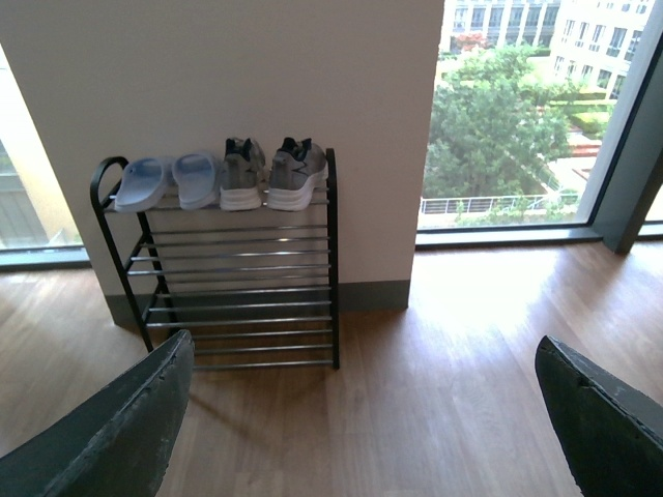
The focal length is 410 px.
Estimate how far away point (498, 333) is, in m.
1.175
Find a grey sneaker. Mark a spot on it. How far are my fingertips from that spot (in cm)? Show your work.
Where the fingertips would meet: at (364, 346), depth ~ 10.0 cm
Grey sneaker: at (300, 161), depth ~ 80.1 cm
Forward = object depth - fingertip depth = 80.1 - 10.0 = 70.1 cm
Right of the fingertips ~ -6.8 cm
Down from the fingertips ~ -20.2 cm
Total distance = sqrt(forward**2 + right**2 + down**2) = sqrt(70.1**2 + (-6.8)**2 + (-20.2)**2) = 73.3 cm
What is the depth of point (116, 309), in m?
1.202
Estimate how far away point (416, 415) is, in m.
0.948
